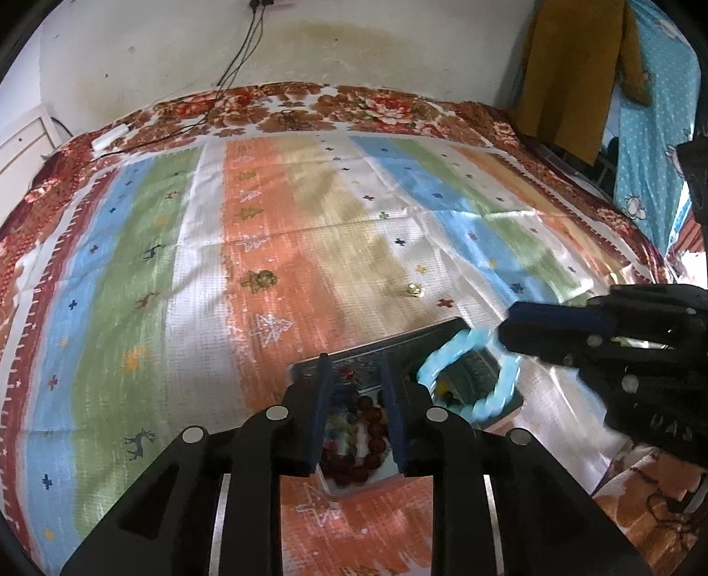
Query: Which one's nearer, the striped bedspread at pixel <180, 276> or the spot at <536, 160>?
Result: striped bedspread at pixel <180, 276>
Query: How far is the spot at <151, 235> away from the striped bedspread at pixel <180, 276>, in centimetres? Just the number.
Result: 11.8
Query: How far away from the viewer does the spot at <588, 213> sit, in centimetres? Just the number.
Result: 64.8
